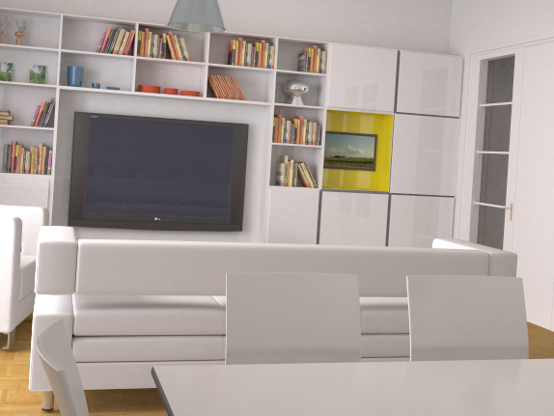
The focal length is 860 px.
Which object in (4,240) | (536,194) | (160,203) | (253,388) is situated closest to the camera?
(253,388)

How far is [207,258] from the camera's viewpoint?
442 cm

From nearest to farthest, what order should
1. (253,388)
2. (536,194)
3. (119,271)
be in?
(253,388), (119,271), (536,194)

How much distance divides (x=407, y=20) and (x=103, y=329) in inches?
229

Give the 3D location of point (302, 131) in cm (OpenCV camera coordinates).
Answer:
(26, -76, 854)

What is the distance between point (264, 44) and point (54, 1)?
2.01 m

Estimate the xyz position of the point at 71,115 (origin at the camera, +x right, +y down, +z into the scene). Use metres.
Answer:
(-1.92, -0.88, 8.19)

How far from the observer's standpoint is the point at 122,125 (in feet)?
27.0

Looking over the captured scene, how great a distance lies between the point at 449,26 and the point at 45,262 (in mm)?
6170

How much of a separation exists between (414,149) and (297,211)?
4.57 ft

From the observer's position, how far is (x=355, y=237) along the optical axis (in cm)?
865

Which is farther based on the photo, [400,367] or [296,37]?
[296,37]

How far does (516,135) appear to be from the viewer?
25.2 feet

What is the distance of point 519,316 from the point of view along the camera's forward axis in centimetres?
316

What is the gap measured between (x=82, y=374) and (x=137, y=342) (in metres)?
0.30

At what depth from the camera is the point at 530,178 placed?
7464 millimetres

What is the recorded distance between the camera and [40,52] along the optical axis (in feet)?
26.5

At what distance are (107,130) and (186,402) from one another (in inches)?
250

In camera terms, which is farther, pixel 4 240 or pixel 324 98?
pixel 324 98

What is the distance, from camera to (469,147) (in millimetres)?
8609

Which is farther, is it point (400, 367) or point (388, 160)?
point (388, 160)

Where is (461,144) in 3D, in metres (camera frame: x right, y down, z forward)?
(1.93, -0.66, 8.80)

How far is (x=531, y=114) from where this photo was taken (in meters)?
7.48
